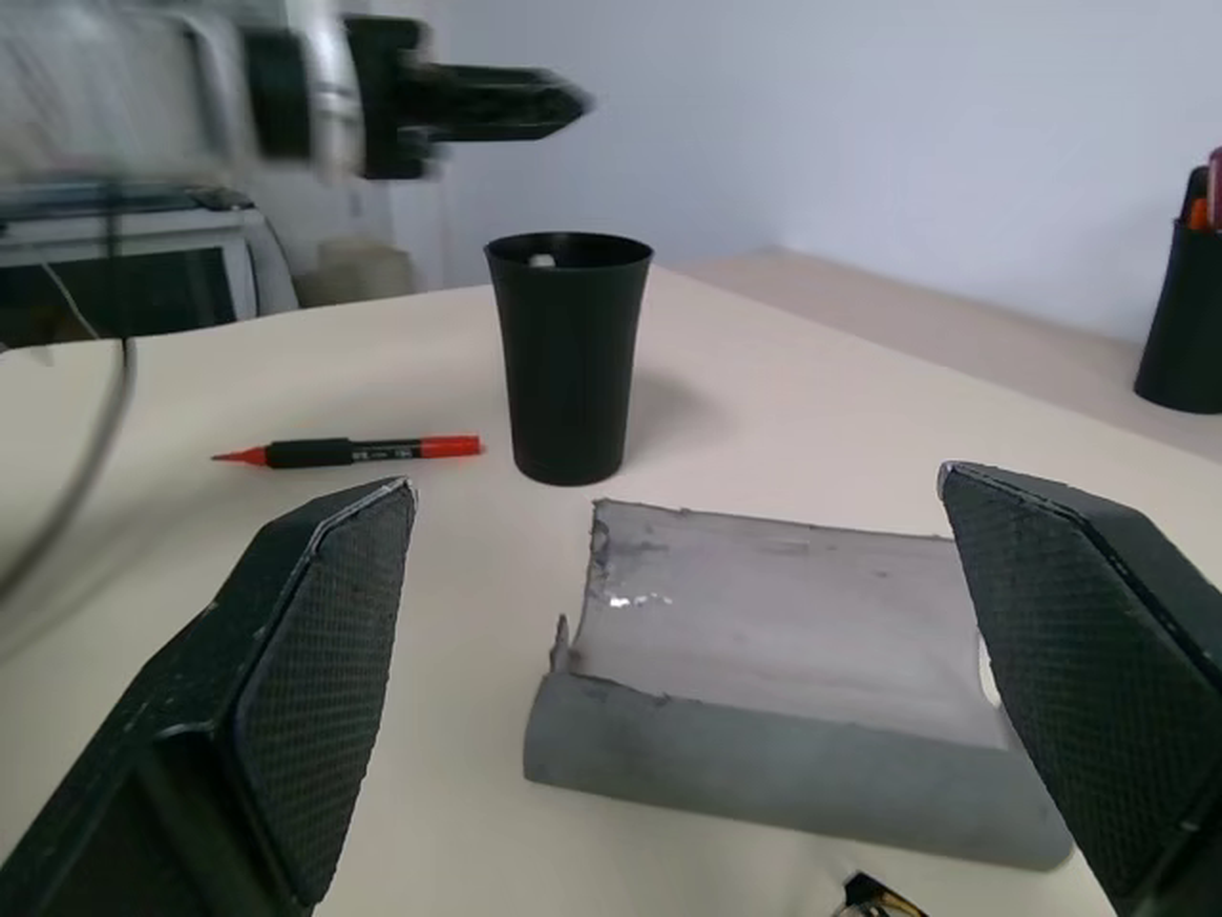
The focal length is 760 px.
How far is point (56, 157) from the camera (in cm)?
23.4
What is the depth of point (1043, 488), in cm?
8.1
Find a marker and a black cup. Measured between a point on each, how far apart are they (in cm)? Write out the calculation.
Marker: pixel (294, 453), depth: about 39.4 cm
Black cup: pixel (566, 373), depth: about 35.7 cm
Offset across the image: about 14.9 cm
Depth offset = 39.4 - 35.7 = 3.7 cm
Straight-line distance = sqrt(offset across the image^2 + depth offset^2) = sqrt(14.9^2 + 3.7^2) = 15.4 cm
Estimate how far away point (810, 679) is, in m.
0.270
